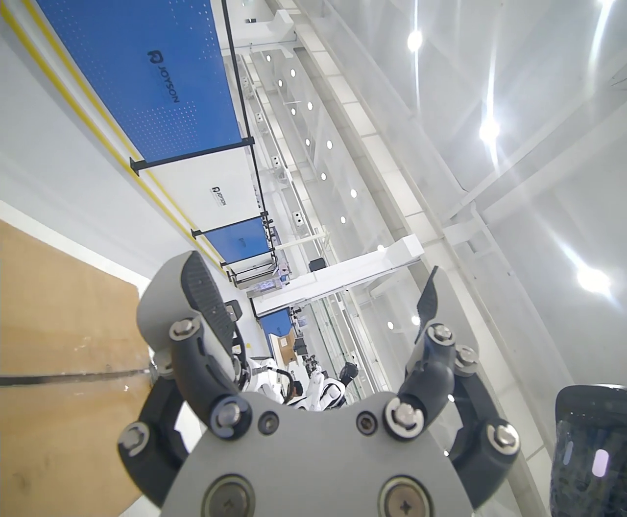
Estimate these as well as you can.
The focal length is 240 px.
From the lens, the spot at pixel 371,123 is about 6.12 m away.
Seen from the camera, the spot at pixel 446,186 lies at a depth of 5.07 m.
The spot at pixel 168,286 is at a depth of 0.09 m.
